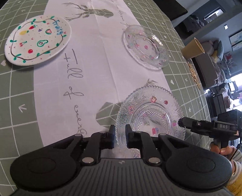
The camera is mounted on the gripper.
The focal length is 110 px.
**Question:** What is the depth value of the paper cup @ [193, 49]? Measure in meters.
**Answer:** 0.342 meters

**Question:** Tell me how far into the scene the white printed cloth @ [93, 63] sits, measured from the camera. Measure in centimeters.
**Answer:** 19.5 centimeters

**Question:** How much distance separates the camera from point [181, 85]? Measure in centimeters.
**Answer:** 31.1 centimeters

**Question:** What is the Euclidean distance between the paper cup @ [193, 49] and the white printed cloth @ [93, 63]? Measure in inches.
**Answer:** 15.1 inches

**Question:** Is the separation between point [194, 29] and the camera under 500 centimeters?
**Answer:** yes

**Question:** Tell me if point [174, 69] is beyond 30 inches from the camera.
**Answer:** no

